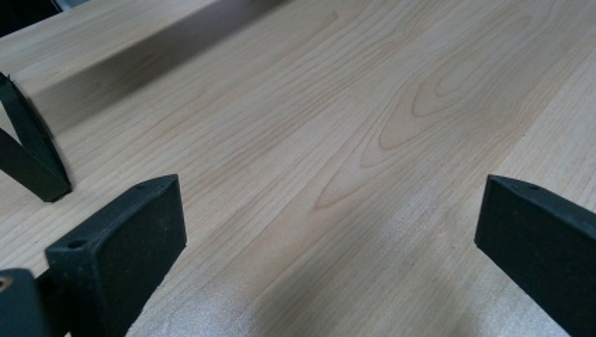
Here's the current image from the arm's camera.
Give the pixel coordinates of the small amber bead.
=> I don't see the small amber bead anywhere in the frame.
